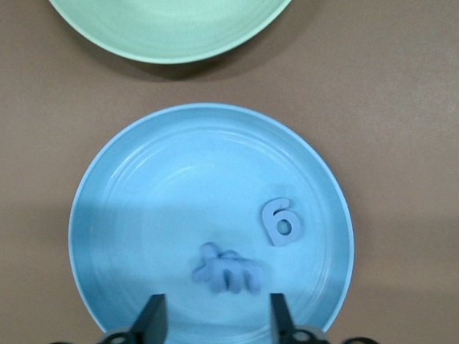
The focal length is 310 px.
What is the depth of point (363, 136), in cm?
22.5
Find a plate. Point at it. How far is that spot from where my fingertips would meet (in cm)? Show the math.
Where the fingertips would meet: at (217, 307), depth ≈ 16.4 cm
Plate: at (140, 217), depth ≈ 23.7 cm
Ahead = object depth - fingertip depth = 23.7 - 16.4 = 7.3 cm
Right of the fingertips ≈ -6.4 cm
Down from the fingertips ≈ -4.2 cm
Straight-line distance = sqrt(ahead^2 + right^2 + down^2) = sqrt(7.3^2 + (-6.4)^2 + (-4.2)^2) = 10.6 cm
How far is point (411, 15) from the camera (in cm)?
21.4
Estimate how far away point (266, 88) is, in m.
0.227
